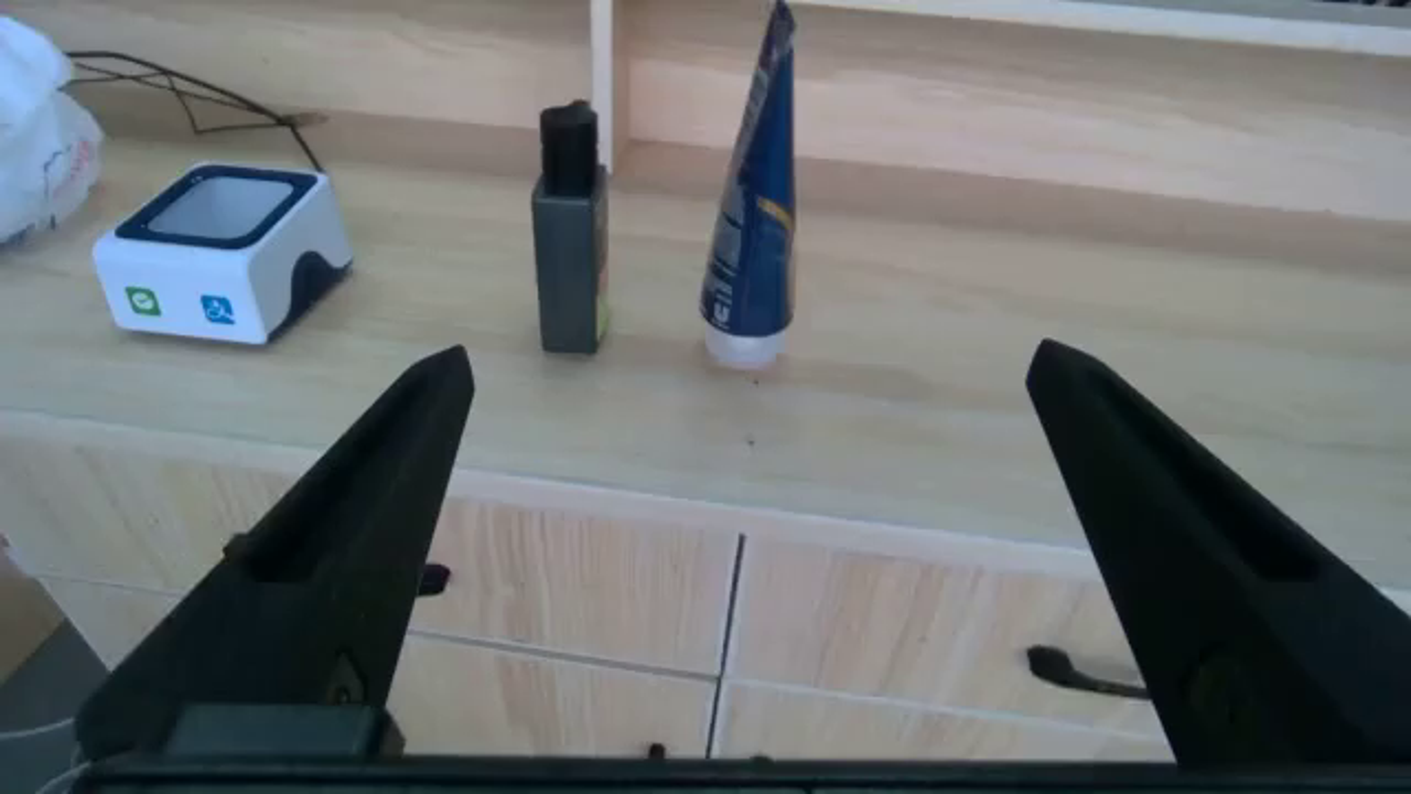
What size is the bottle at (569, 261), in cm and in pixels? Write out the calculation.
Real span ≈ 14.0 cm
Endpoints: (569, 104), (569, 351)
Apparent span = 351 − 104 = 247 px
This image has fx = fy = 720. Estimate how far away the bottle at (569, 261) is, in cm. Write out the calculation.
Distance from the camera = focal length × real span ÷ apparent span = 720 × 14.0 ÷ 247 = 40.8 cm
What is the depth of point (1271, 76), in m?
0.613
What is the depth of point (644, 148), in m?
0.703
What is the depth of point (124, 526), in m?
0.425
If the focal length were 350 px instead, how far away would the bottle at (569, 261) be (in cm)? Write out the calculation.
Distance from the camera = focal length × real span ÷ apparent span = 350 × 14.0 ÷ 247 = 19.8 cm
